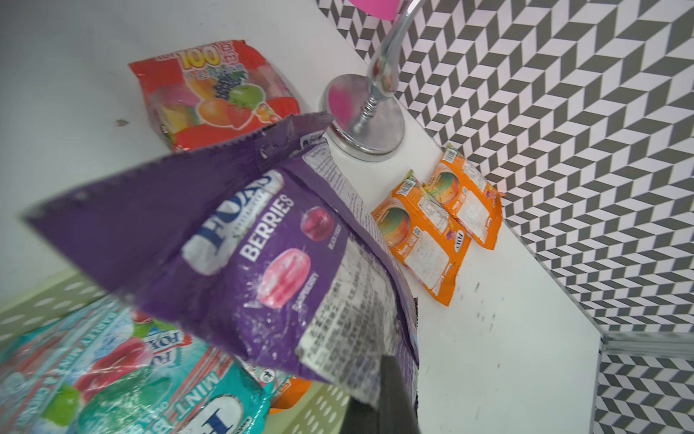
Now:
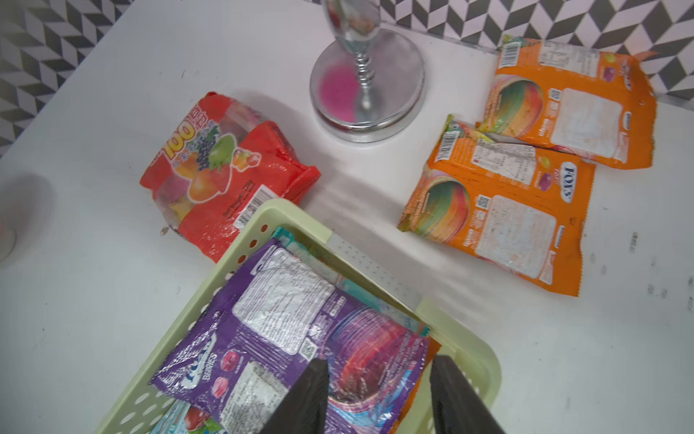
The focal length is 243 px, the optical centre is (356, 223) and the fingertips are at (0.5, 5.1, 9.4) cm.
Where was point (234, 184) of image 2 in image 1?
[250, 128]
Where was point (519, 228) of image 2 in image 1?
[431, 255]
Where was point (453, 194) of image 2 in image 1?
[402, 219]
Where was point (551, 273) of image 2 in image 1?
[439, 289]
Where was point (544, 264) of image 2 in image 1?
[437, 282]
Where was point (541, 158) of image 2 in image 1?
[450, 221]
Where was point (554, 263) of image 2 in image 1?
[441, 283]
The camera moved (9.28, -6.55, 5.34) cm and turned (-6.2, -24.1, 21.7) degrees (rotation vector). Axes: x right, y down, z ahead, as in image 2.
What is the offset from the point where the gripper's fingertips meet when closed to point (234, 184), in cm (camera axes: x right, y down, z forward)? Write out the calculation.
Same point in image 1: (250, 128)
Lens distortion: small
Corrected for the turn = (250, 128) rotated by (6.2, 24.1, -21.7) degrees = (325, 134)
Parallax in x = 325 - 234 = 91 px
Pixels from centre = 325 - 356 = -31 px
Depth = (focal length * move right - pixels from centre * move ahead) / parallax = (243 * 9.28 - (-31) * 5.34) / 91 = (2255.04 - (-165.54)) / 91 = 2420.58 / 91 = 26.6 cm
Right of the camera ≈ -13.4 cm
Down from the camera ≈ -4.0 cm
Offset = (right, down, depth) - fingertips = (-13.4, -4.0, 26.6) - (0.5, 5.1, 9.4) = (-13.9, -9.1, 17.2) cm
Would the fingertips close on that exact spot? no
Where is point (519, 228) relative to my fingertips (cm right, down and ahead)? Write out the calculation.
Same point in image 1: (431, 255)
Lens distortion: small
Corrected for the turn = (431, 255) rotated by (6.2, 24.1, -21.7) degrees = (570, 173)
Parallax in y = 173 - 228 = -55 px
Pixels from centre = 173 - 223 = -50 px
Depth = (focal length * move down - pixels from centre * move ahead) / parallax = (243 * (-6.55) - (-50) * 5.34) / (-55) = (-1591.65 - (-267)) / (-55) = -1324.65 / (-55) = 24.1 cm
Right of the camera = (x - centre x) * depth / focal length = (519 - 356) * 24.1 / 243 = 16.2 cm
Down from the camera = (y - centre y) * depth / focal length = (228 - 223) * 24.1 / 243 = 0.5 cm
Offset = (right, down, depth) - fingertips = (16.2, 0.5, 24.1) - (0.5, 5.1, 9.4) = (15.7, -4.6, 14.7) cm
Would the fingertips close on that exact spot? no
